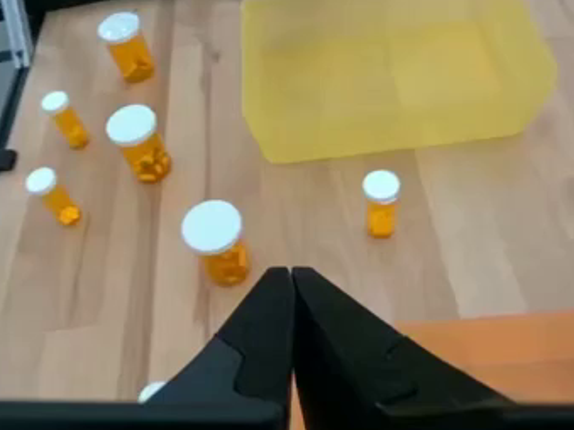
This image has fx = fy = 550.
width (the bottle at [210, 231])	38 mm
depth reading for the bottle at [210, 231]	406 mm
